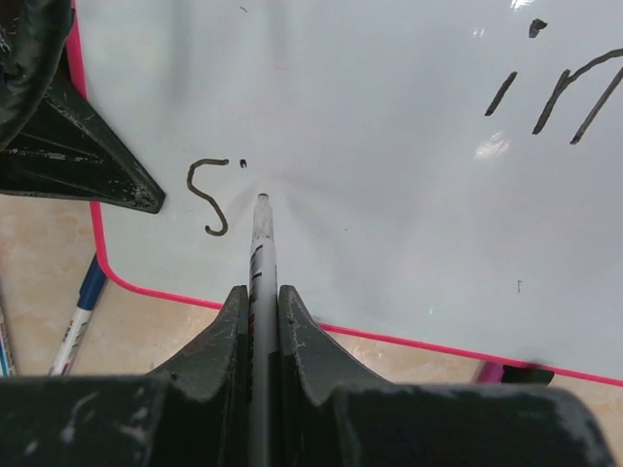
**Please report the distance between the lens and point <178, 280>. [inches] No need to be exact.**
Approximately 10 inches.

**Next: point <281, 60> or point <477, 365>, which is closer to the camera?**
It looks like point <281, 60> is nearer.

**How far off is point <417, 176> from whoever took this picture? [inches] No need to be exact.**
Point <417, 176> sits about 8 inches away.

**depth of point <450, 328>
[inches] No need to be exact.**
10 inches.

